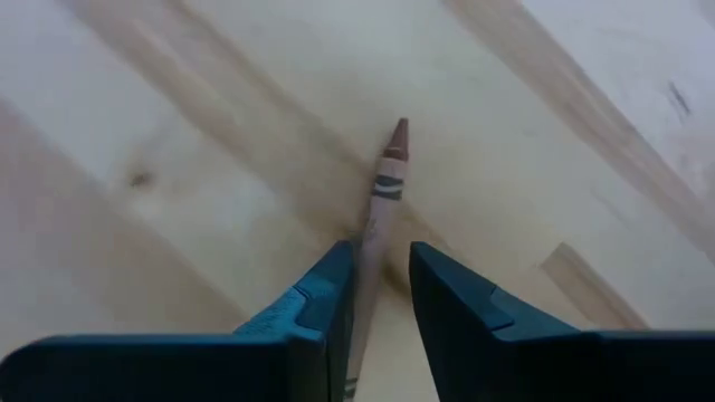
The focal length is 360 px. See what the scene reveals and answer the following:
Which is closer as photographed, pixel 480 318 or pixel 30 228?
pixel 480 318

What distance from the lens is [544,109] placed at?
0.117 metres

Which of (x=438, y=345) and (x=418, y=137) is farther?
(x=418, y=137)

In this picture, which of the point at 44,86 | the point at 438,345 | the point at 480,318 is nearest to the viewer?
the point at 480,318

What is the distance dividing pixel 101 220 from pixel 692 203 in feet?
0.629

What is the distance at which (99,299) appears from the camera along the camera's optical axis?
114 millimetres

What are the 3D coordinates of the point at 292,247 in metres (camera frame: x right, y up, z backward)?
(-0.020, -0.015, -0.115)

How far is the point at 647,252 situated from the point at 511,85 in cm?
7.2

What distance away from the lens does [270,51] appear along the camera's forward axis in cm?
11.2

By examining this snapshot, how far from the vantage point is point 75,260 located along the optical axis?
0.370 feet

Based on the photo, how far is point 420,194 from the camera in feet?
0.381

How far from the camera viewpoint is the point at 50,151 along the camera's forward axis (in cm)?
11.1

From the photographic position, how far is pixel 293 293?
72mm

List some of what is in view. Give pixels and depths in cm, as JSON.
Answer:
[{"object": "reddish-brown crayon", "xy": [384, 191], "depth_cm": 11.3}]

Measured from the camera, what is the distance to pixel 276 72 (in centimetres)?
11.3

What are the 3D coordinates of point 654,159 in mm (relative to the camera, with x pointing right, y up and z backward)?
(99, 14, -119)

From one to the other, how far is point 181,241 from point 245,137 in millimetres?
38

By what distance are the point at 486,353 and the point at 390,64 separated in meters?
0.087
